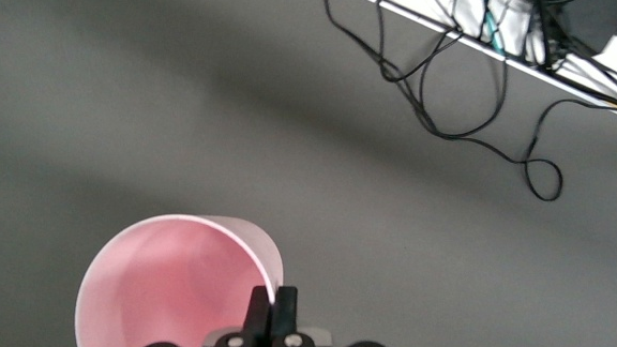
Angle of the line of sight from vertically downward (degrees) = 6
